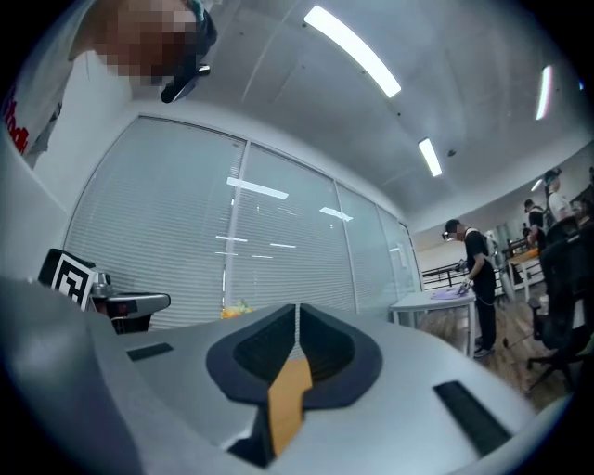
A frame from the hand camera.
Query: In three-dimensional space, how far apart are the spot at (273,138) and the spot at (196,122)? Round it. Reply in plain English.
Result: Around 76 centimetres.
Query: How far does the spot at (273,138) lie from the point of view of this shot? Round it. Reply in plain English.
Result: The spot at (273,138) sits about 130 centimetres away.
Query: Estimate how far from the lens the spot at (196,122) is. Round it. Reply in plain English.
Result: About 84 centimetres.
